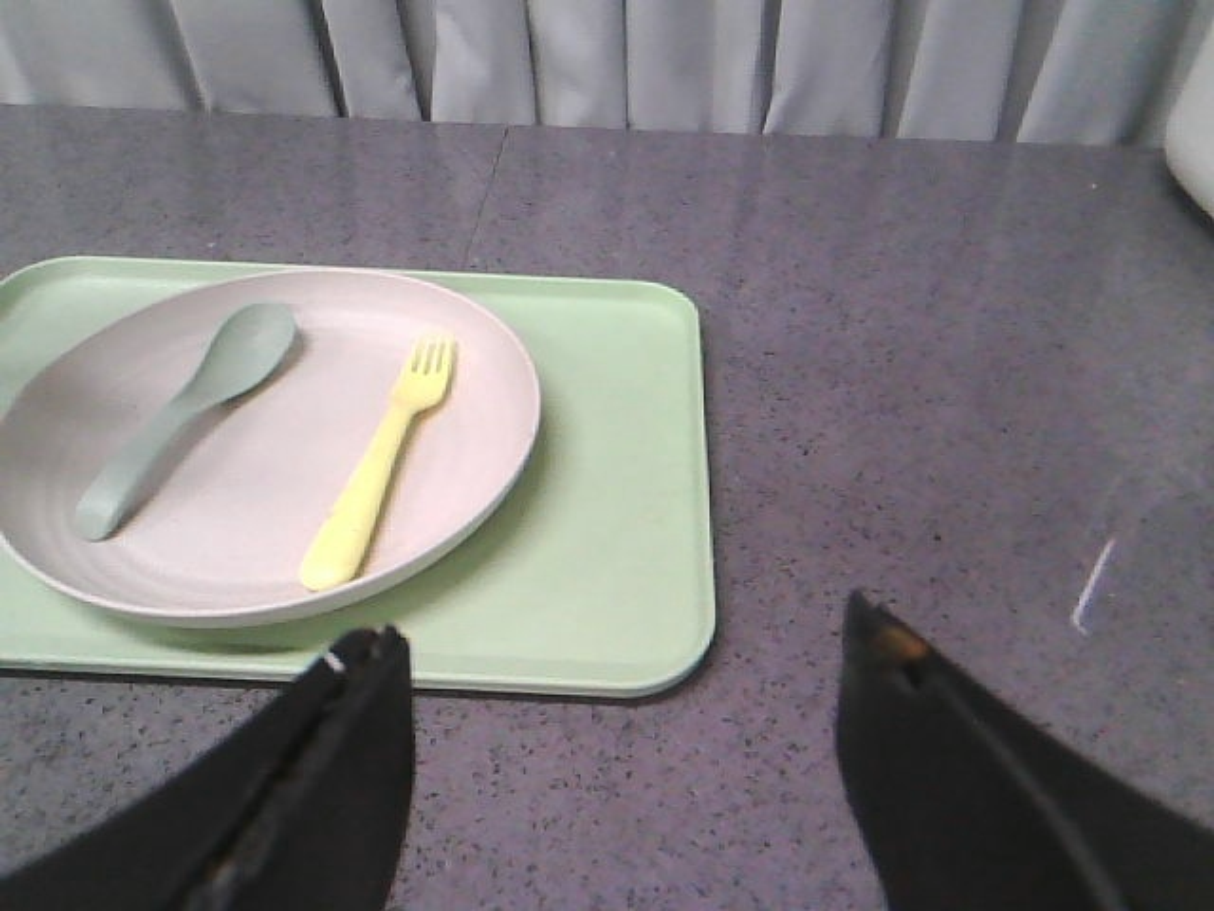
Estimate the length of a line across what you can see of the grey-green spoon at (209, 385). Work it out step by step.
Actual size ≈ 14.9 cm
Edge pixels: (74, 522), (286, 308)
Size in the image = √((286 - 74)² + (522 - 308)²) = 301 px
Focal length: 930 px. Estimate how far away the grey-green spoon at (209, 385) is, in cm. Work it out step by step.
Depth = focal length · actual size / size in the image = 930 · 14.9 / 301 = 46.0 cm
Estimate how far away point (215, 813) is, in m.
0.074
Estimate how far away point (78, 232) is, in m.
0.573
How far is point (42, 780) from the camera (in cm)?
30.6
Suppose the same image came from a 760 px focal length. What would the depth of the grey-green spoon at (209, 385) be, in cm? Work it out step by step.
Depth = focal length · actual size / size in the image = 760 · 14.9 / 301 = 37.6 cm
